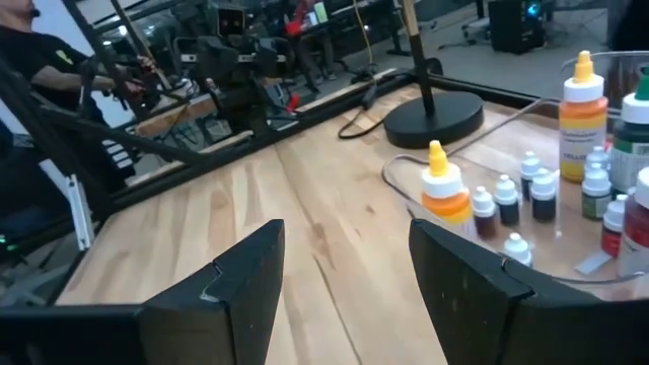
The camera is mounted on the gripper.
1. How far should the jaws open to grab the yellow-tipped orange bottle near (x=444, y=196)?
29 mm
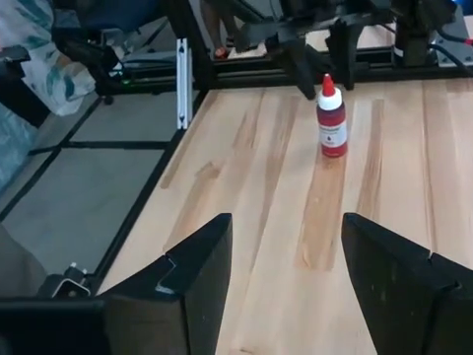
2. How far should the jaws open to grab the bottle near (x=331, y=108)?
34 mm
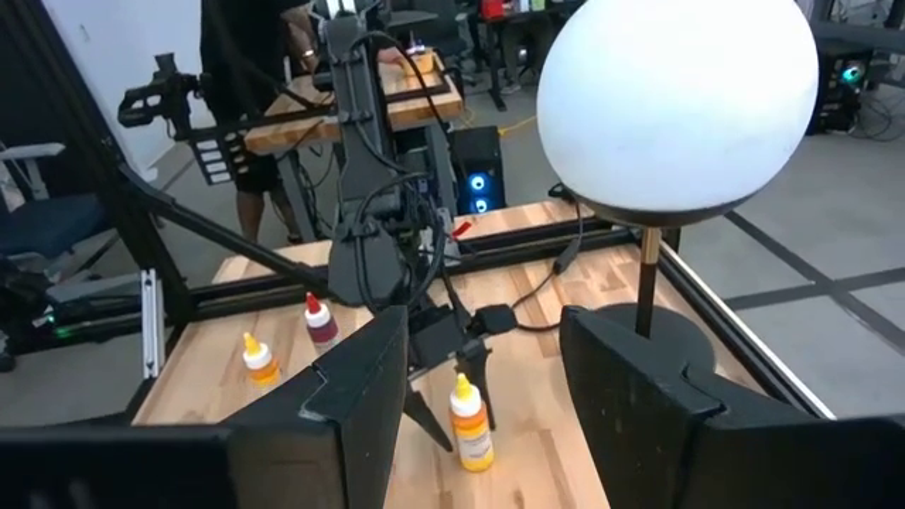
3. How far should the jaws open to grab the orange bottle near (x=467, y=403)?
33 mm
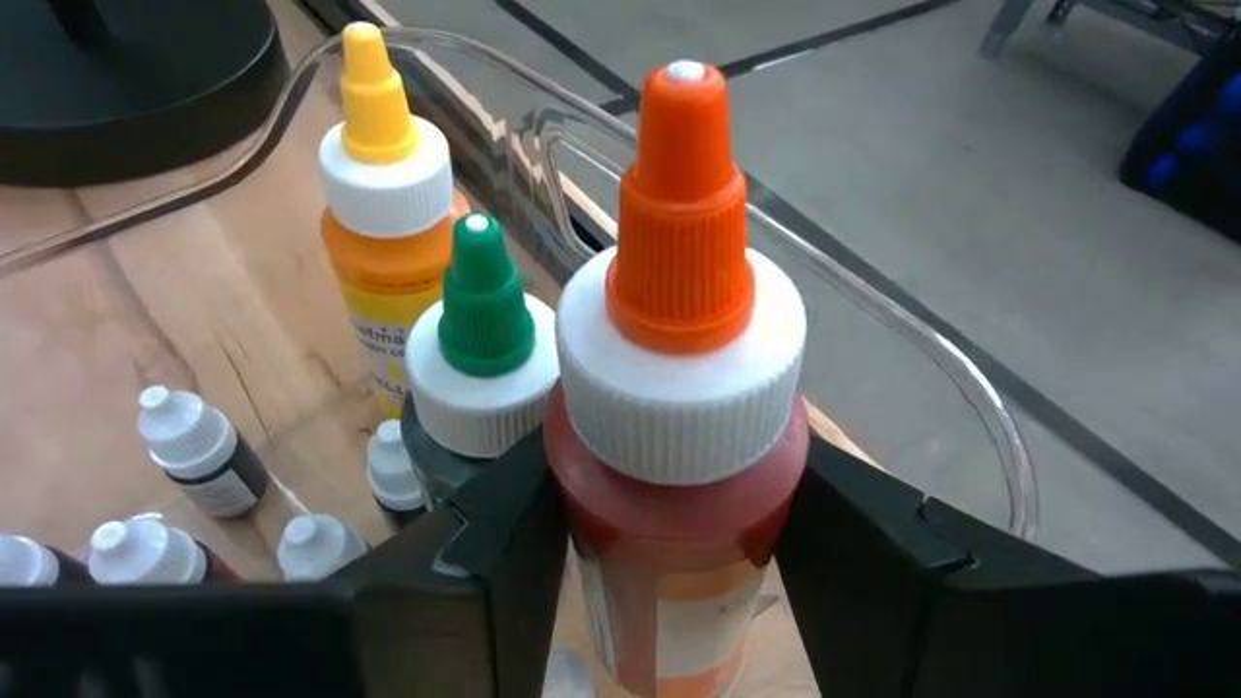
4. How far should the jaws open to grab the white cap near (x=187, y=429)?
25 mm
